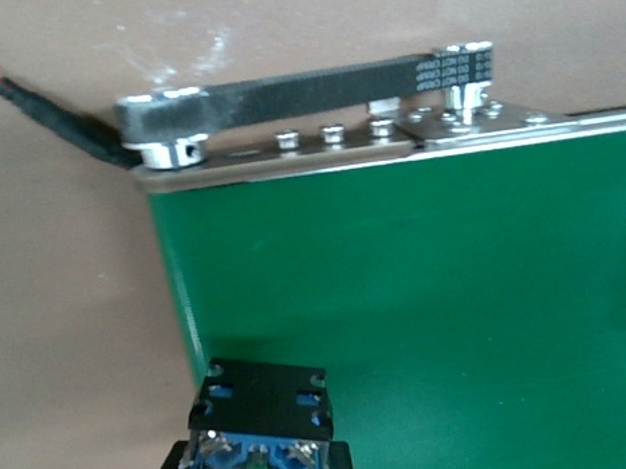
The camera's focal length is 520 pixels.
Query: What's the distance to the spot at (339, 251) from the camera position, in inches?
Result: approx. 6.5 inches
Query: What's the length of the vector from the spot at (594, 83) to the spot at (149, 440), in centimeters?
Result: approx. 26.9 centimeters
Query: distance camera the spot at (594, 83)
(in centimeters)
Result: approx. 23.0 centimeters
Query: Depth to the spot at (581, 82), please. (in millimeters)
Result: approx. 229 millimeters
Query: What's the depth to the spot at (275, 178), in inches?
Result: approx. 6.1 inches
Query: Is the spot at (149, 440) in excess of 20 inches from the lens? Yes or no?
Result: no
